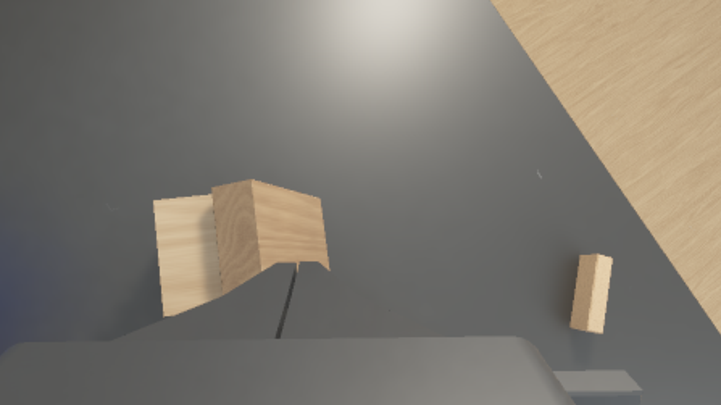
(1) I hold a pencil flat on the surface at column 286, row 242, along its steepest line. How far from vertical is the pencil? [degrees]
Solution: 27°
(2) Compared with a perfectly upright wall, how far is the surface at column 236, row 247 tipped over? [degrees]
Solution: 63°
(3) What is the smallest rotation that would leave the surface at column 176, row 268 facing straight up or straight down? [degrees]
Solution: 0°
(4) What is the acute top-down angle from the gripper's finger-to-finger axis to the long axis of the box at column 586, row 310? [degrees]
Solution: 76°
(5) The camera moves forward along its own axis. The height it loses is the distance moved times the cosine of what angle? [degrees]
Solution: 15°
